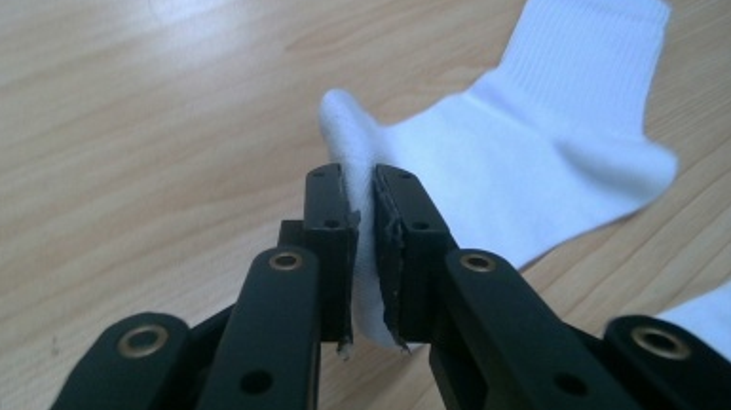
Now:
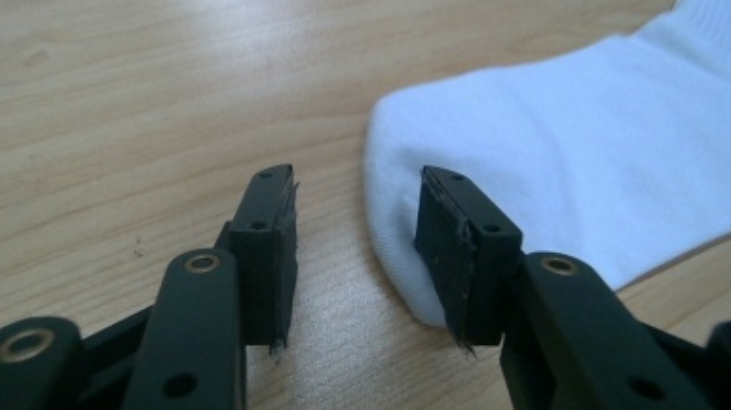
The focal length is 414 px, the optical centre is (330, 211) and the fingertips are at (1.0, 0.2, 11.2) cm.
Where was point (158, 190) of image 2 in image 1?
[68, 292]
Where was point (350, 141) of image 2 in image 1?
[228, 223]
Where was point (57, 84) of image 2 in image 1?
out of view
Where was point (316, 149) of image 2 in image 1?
[199, 236]
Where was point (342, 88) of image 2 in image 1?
[222, 170]
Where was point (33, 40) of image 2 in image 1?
out of view
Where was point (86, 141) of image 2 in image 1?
[1, 254]
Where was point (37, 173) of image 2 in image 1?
out of view
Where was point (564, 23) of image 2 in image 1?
[413, 83]
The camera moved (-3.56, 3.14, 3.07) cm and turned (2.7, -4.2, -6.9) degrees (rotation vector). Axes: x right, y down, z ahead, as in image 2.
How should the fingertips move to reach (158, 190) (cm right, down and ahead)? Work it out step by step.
Match in image 1: (68, 292)
Lens distortion: small
With the camera's turn undone = (68, 292) rotated by (-2.7, 4.2, 6.9) degrees = (98, 279)
Parallax in y = 279 - 190 = 89 px
Pixels from centre = 279 - 211 = 68 px
Depth = (focal length * move down - pixels from centre * move ahead) / parallax = (414 * 3.14 - 68 * 3.07) / 89 = (1299.96 - 208.76) / 89 = 1091.2 / 89 = 12.3 cm
Right of the camera = (x - centre x) * depth / focal length = (158 - 330) * 12.3 / 414 = -5.1 cm
Down from the camera = (y - centre y) * depth / focal length = (190 - 211) * 12.3 / 414 = -0.6 cm
Offset = (right, down, depth) - fingertips = (-5.1, -0.6, 12.3) - (1.0, 0.2, 11.2) = (-6.1, -0.8, 1.1) cm
Between the fingers? no
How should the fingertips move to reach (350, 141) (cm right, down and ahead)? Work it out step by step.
Match in image 1: (228, 223)
Lens distortion: small
With the camera's turn undone = (228, 223) rotated by (-2.7, 4.2, 6.9) degrees = (258, 232)
Parallax in x = 258 - 350 = -92 px
Pixels from centre = 258 - 330 = -72 px
Depth = (focal length * move right - pixels from centre * move ahead) / parallax = (414 * (-3.56) - (-72) * 3.07) / (-92) = (-1473.84 - (-221.04)) / (-92) = -1252.8 / (-92) = 13.6 cm
Right of the camera = (x - centre x) * depth / focal length = (350 - 330) * 13.6 / 414 = 0.7 cm
Down from the camera = (y - centre y) * depth / focal length = (141 - 211) * 13.6 / 414 = -2.3 cm
Offset = (right, down, depth) - fingertips = (0.7, -2.3, 13.6) - (1.0, 0.2, 11.2) = (-0.3, -2.5, 2.4) cm
Between the fingers? no
